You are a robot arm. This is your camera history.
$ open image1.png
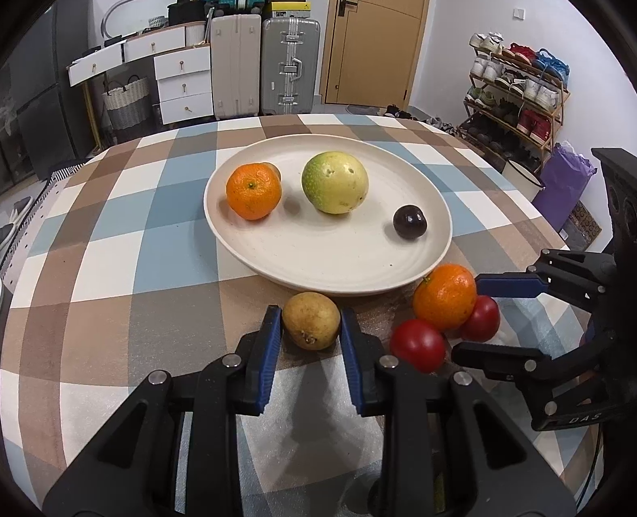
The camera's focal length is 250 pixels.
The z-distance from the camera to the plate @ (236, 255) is 15.0 cm.
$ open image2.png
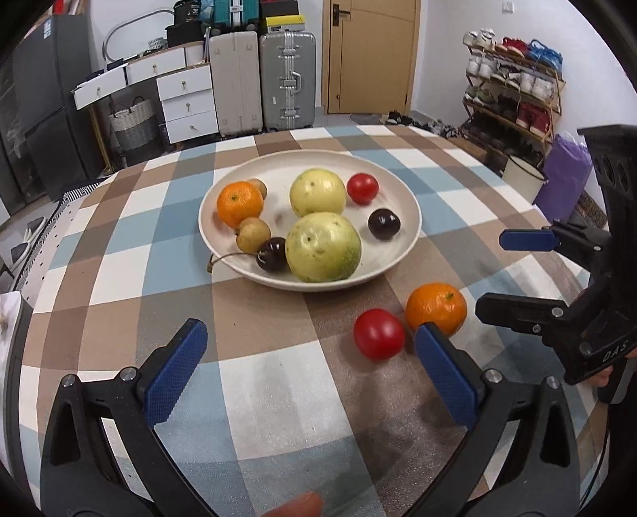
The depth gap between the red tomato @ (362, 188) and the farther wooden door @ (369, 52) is 166.9 cm.
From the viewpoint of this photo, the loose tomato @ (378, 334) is 15.1 cm away.
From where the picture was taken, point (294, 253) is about 16.9 cm away.
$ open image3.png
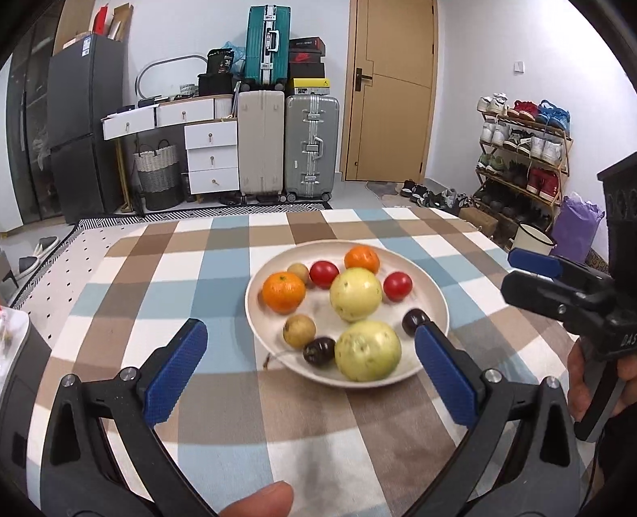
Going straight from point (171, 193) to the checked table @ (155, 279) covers 191.1 cm.
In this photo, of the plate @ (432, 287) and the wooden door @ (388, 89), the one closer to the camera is the plate.
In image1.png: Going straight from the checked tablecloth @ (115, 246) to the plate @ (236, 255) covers 14.3 cm.
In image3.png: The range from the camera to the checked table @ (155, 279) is 30.1 cm.
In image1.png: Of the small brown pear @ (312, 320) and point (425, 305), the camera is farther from point (425, 305).
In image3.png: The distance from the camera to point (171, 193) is 180.8 cm.
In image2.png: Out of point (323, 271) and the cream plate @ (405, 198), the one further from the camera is the cream plate @ (405, 198).
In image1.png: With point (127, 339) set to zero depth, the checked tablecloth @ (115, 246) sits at 4.7 cm.
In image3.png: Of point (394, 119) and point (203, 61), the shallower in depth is point (203, 61).
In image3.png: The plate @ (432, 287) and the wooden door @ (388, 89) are 275.1 cm apart.
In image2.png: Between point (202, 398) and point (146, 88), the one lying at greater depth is point (146, 88).
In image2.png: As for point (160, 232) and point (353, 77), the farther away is point (353, 77).
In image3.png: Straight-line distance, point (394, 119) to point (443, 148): 72.0 cm.
